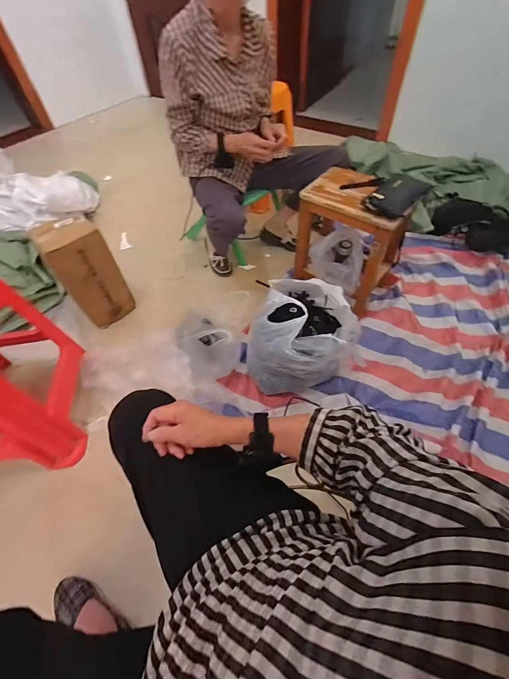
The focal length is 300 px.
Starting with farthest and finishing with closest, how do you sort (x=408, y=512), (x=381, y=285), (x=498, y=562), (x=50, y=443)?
1. (x=381, y=285)
2. (x=50, y=443)
3. (x=408, y=512)
4. (x=498, y=562)

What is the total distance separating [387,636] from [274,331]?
2.201ft

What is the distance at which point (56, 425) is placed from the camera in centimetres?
84.1

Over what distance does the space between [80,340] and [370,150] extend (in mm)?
1627

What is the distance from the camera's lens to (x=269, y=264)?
1355 mm

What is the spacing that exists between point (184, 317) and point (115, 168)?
1.901 m

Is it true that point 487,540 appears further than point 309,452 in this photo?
No

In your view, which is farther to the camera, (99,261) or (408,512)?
(99,261)

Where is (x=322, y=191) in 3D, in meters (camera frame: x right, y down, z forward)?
(0.222, -0.479, 0.989)

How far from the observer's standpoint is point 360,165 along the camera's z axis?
1487 mm

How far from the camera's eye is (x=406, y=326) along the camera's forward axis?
1099 mm

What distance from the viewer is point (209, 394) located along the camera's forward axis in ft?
3.089

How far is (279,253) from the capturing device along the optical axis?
1.397 m

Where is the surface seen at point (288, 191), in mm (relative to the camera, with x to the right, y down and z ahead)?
(158, -686, 1408)

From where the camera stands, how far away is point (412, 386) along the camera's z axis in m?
1.015

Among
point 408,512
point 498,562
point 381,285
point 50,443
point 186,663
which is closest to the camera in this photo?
point 498,562

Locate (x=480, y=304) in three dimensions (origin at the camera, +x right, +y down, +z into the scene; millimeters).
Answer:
(847, -130, 1139)

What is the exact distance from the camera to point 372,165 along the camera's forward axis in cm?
143.9

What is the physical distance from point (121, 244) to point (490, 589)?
1.738 m

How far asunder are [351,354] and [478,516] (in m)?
0.616

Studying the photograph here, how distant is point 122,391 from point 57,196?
115.9 cm

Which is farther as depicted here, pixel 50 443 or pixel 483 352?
pixel 483 352

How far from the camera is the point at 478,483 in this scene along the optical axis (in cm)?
22.7
